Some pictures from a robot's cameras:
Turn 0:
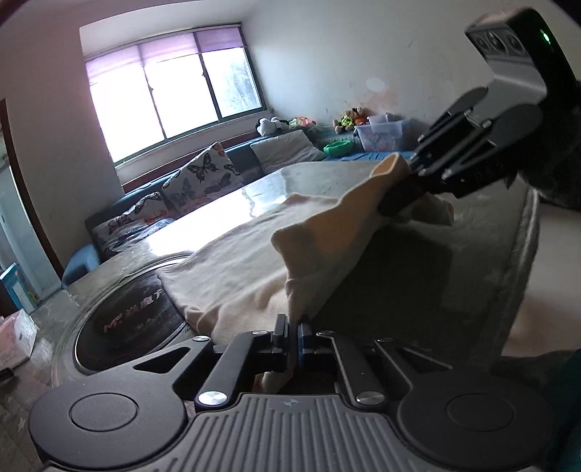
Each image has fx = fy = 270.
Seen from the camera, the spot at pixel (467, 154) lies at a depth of 0.139 meters.
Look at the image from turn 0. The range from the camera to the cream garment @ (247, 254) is 0.352 meters.
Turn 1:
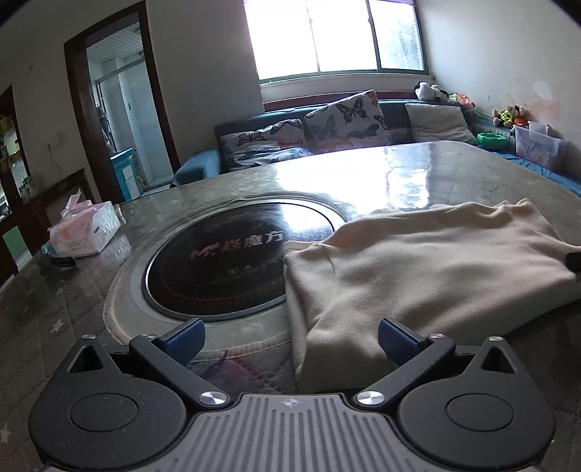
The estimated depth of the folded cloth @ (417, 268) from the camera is 0.181 meters.
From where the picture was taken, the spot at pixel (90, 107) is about 1.656 meters away.
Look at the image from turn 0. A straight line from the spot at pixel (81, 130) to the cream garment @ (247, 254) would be 2.183 meters long.
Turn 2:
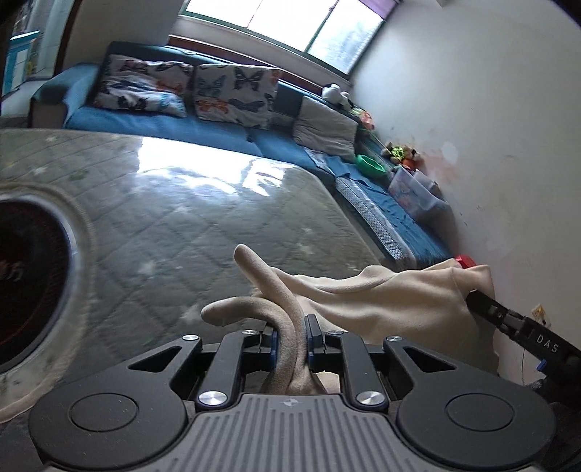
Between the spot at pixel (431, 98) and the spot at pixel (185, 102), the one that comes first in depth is the spot at pixel (185, 102).
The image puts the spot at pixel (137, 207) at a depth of 0.311 meters.
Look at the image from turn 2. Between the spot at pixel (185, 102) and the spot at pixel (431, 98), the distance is 2.027 meters.
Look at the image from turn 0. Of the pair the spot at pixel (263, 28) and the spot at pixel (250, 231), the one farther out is the spot at pixel (263, 28).
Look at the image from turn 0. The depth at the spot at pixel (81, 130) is 1.454 meters.
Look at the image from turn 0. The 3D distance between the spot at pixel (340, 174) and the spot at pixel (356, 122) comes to 2.000 meters.
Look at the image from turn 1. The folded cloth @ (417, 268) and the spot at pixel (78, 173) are 2.673 meters apart.
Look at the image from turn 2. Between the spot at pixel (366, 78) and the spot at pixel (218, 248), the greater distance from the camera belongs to the spot at pixel (366, 78).
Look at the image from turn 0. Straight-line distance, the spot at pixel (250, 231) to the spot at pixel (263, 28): 3.278 meters.
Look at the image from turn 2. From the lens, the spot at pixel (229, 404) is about 0.061 meters away.
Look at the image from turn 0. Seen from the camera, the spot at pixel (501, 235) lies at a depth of 0.234 meters.
